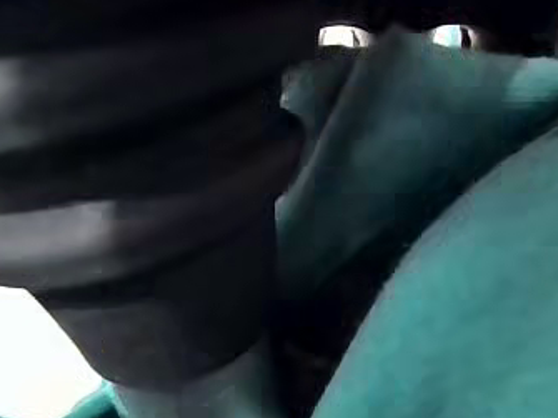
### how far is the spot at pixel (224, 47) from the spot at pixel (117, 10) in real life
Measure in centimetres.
1.0 centimetres

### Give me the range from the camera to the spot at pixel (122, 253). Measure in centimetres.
5.6 centimetres

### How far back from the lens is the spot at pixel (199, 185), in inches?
2.2 inches

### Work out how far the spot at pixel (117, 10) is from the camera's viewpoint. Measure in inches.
1.8 inches

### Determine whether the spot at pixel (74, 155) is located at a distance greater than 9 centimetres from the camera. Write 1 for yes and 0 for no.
0

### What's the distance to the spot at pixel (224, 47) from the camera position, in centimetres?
5.3 centimetres

